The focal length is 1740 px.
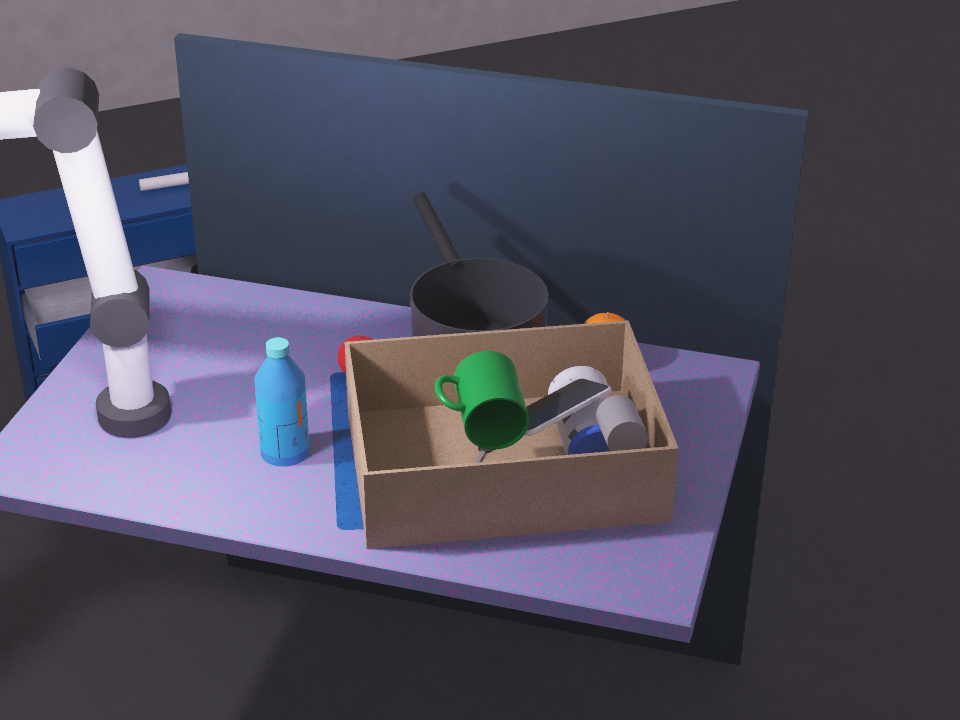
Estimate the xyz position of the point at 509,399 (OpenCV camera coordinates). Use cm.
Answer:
(3.8, 5.0, 221.6)

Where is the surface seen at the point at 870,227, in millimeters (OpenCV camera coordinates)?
(1023, -347, 4558)

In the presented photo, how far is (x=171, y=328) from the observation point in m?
2.65

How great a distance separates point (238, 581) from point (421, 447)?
1.12 m

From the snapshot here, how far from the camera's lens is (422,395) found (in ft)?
8.09

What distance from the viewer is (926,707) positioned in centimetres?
313.2

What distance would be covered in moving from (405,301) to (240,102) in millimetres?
435

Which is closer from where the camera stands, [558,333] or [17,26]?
[558,333]

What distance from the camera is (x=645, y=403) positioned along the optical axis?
2.35 metres

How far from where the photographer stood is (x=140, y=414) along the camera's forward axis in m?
2.40

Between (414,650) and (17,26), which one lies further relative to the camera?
(17,26)

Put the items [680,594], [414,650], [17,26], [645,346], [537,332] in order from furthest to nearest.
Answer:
[17,26] > [414,650] > [645,346] > [537,332] > [680,594]

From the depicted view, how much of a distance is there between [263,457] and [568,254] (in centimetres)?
70.2

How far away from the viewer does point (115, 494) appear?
2314mm

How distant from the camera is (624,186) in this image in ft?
8.97

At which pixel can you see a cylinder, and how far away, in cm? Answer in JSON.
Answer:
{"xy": [621, 424], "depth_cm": 221.4}

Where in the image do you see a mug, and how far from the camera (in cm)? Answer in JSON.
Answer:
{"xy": [482, 387], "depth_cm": 223.4}

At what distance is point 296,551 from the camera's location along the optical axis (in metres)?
2.22

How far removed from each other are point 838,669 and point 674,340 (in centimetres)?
77.4
